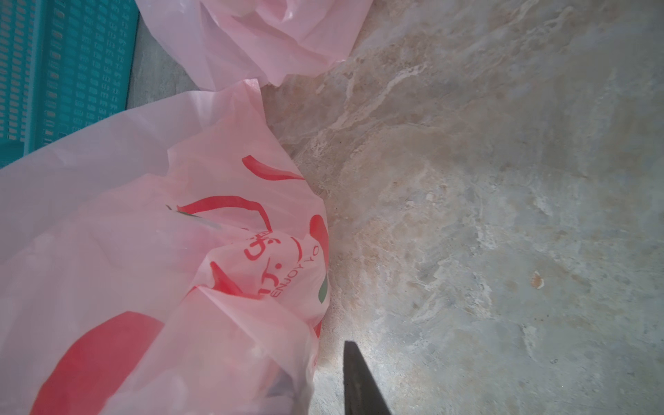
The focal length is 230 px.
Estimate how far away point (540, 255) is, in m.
0.17
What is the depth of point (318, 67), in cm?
22.6
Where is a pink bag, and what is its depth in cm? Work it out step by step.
Location: (231, 40)
Edge pixels: (161, 45), (353, 45)
Size in pixels = 353 − 161 = 192 px
Actual size ≈ 16.1 cm
Depth = focal length × actual size / size in pixels = 230 × 16.1 / 192 = 19.3 cm
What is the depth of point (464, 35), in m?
0.19
